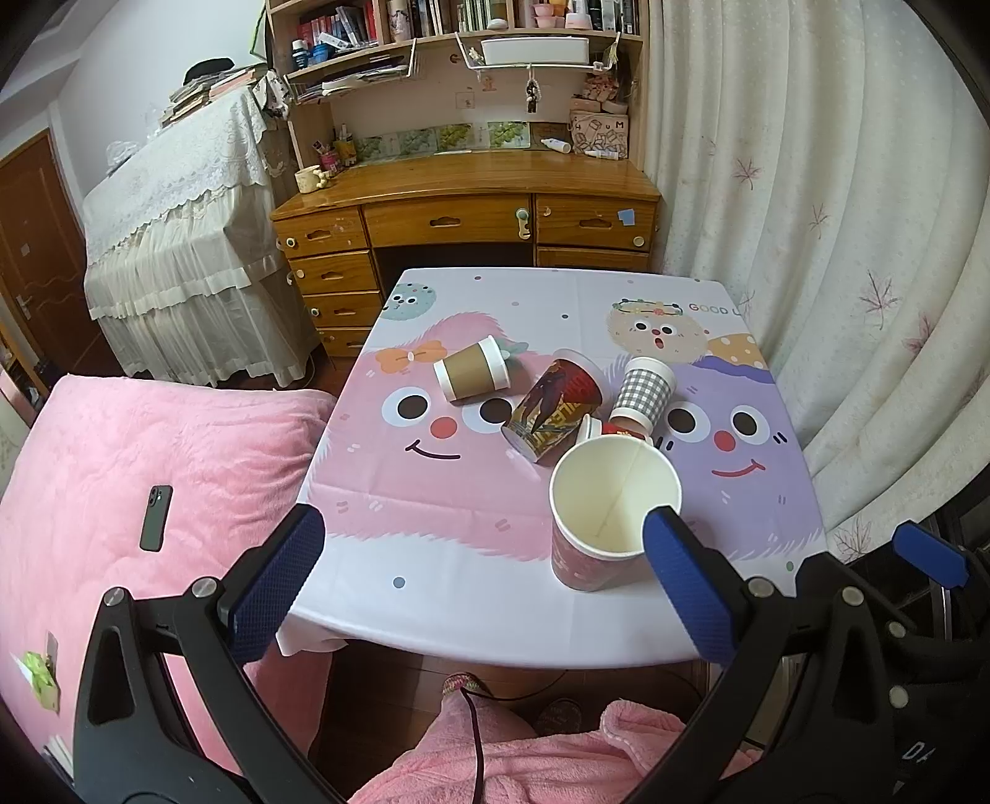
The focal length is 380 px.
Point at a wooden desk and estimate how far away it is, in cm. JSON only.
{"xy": [464, 205], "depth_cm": 111.3}
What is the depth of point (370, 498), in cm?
46.4
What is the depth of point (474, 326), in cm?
68.6
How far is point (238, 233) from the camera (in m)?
1.167
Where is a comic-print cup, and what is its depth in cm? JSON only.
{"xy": [554, 406], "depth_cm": 45.1}
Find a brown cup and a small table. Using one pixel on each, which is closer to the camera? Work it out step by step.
Brown cup: at (472, 372), depth ≈ 52.8 cm
Small table: at (434, 594), depth ≈ 37.8 cm
Depths: 37.8 < 52.8
Answer: small table
